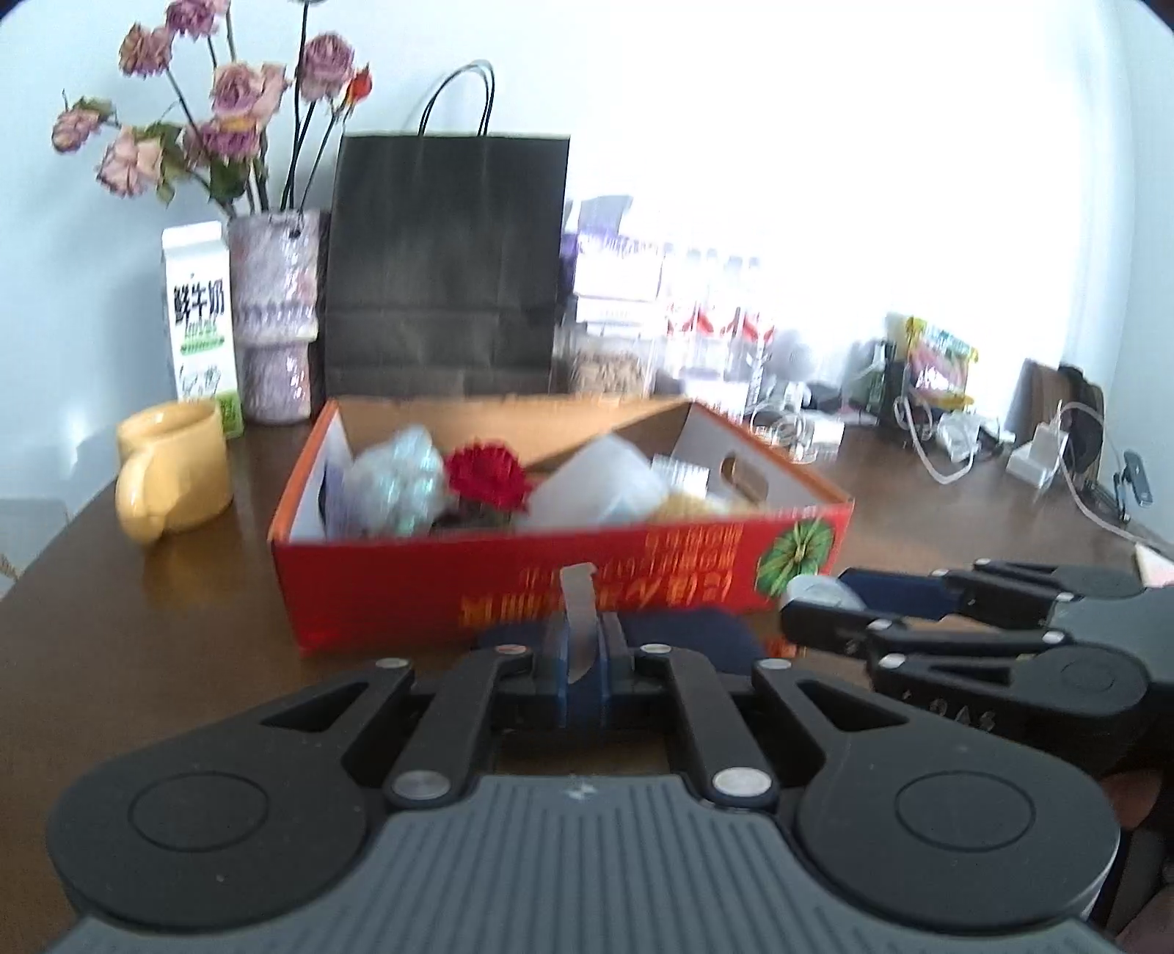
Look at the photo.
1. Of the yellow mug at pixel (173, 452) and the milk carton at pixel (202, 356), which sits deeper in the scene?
Comparing the yellow mug at pixel (173, 452) with the milk carton at pixel (202, 356), the object at greater depth is the milk carton.
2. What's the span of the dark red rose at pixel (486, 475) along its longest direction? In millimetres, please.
End to end, the dark red rose at pixel (486, 475) spans about 54 mm.
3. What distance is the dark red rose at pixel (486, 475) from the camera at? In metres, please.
The z-distance from the camera to the dark red rose at pixel (486, 475) is 0.317 m.
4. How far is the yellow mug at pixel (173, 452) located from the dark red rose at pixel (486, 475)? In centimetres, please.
The actual distance between the yellow mug at pixel (173, 452) and the dark red rose at pixel (486, 475) is close to 23.8 cm.
